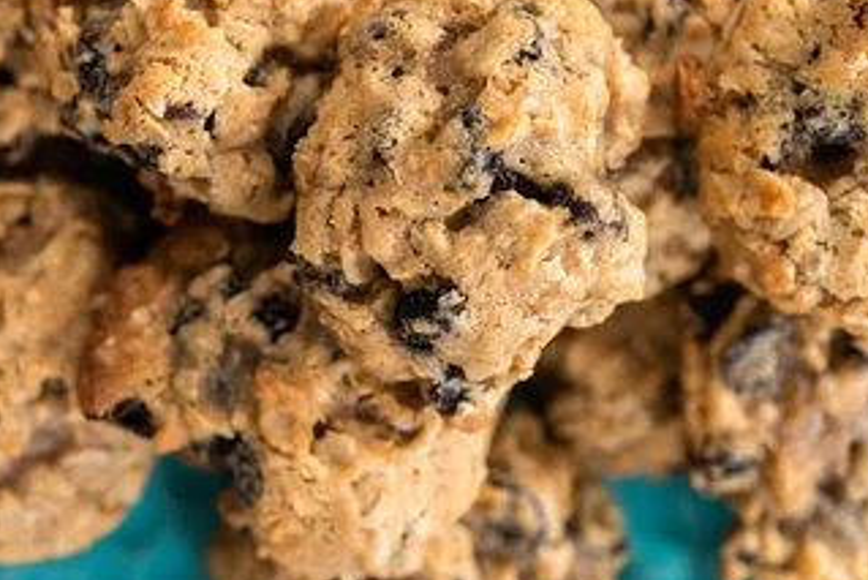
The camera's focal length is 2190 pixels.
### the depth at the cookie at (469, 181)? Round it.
28 cm.

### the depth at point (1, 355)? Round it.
33 cm.

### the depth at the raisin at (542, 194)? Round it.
28 cm.

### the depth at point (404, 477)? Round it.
31 cm.

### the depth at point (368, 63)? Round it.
28 cm.

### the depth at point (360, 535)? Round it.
31 cm.

